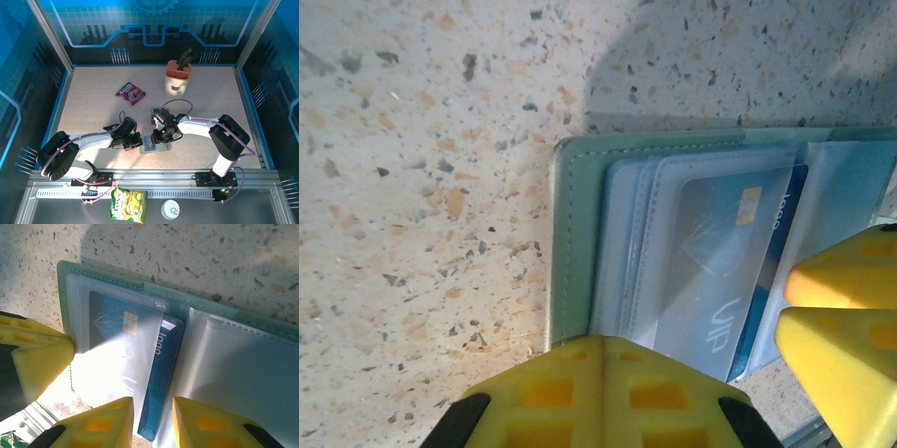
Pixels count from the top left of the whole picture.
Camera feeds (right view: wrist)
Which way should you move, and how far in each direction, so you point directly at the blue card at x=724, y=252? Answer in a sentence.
Getting the TCP in line with the blue card at x=724, y=252 takes 0.035 m right and 0.017 m up.
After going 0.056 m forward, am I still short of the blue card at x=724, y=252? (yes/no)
no
